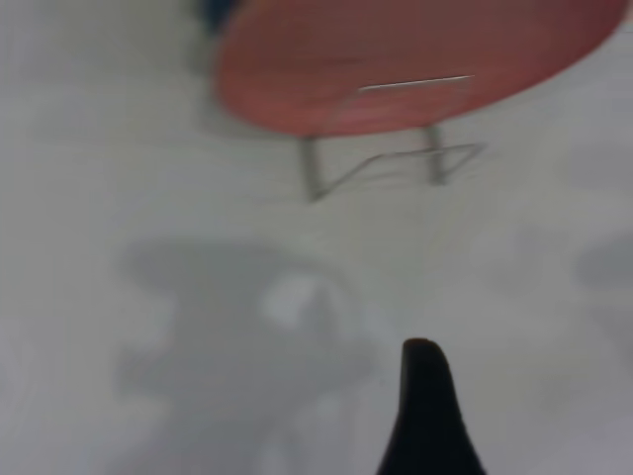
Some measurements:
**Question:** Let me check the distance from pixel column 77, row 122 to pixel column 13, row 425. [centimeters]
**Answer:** Roughly 18.4cm in a straight line.

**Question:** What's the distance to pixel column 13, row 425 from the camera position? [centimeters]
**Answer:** Roughly 35.9cm.

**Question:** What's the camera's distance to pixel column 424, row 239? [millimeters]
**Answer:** 403mm.

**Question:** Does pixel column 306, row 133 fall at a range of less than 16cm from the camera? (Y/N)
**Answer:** N

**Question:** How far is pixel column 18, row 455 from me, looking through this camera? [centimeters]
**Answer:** It's roughly 35.8cm from the lens.

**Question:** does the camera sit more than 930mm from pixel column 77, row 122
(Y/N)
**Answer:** N

